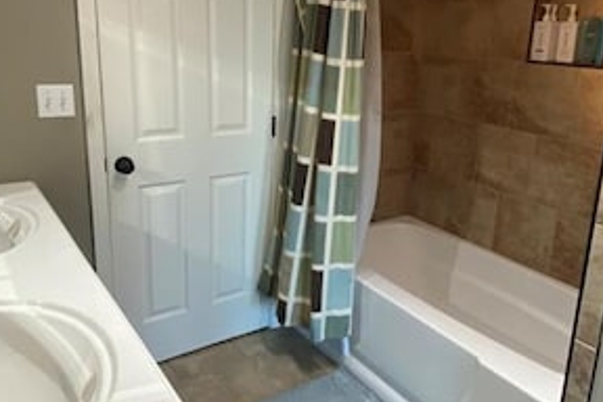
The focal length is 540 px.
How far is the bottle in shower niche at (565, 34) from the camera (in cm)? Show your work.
Endpoints: (569, 3), (564, 63)
Physical size ≈ 25.0 cm
Apparent size = √((569 − 564)² + (63 − 3)²) = 60 px
Distance from the camera = focal length × physical size / apparent size = 540 × 25.0 / 60 = 225.0 cm
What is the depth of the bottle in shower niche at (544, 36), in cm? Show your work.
Endpoints: (548, 3), (539, 62)
Physical size ≈ 25.6 cm
Apparent size = √((548 − 539)² + (62 − 3)²) = 60 px
Distance from the camera = focal length × physical size / apparent size = 540 × 25.6 / 60 = 230.4 cm
